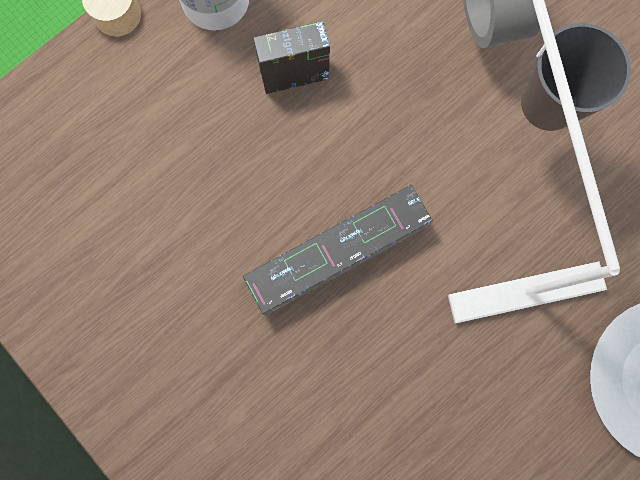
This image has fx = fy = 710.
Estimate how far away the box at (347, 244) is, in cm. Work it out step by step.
True span ~ 19.2 cm
Endpoints: (253, 296), (422, 204)
Span in pixels = sqrt((422 - 253)**2 + (296 - 204)**2) = 192 px
Distance = focal length * true span / span in pixels = 710 * 19.2 / 192 = 71.0 cm
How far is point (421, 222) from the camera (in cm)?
70.6
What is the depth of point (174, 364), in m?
0.73
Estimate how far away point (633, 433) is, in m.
0.70
